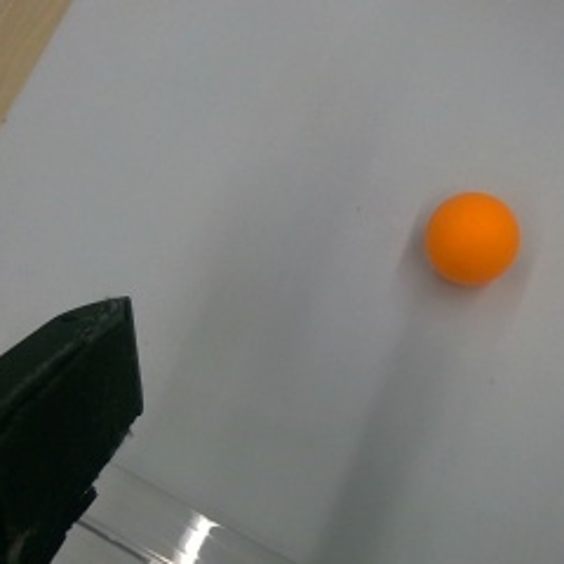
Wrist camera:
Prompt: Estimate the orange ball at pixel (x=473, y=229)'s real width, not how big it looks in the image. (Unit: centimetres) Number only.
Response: 3.8

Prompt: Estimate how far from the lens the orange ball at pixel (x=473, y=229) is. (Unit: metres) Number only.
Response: 0.211

